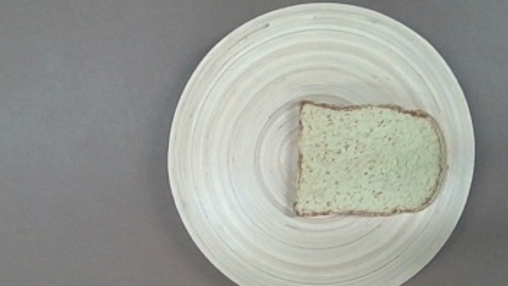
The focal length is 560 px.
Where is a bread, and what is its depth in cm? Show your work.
Pixel: (371, 161)
Opposite edges: (299, 158), (444, 166)
Size in pixels = √((444 - 299)² + (166 - 158)²) = 145 px
True size ≈ 14.2 cm
Depth = focal length × true size / size in pixels = 560 × 14.2 / 145 = 54.8 cm
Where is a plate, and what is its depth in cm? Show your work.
Pixel: (322, 52)
Opposite edges: (169, 155), (474, 155)
Size in pixels = 474 - 169 = 305 px
True size ≈ 29.9 cm
Depth = focal length × true size / size in pixels = 560 × 29.9 / 305 = 54.9 cm
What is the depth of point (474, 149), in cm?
54.3
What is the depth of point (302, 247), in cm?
59.1
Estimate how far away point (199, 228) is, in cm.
57.8
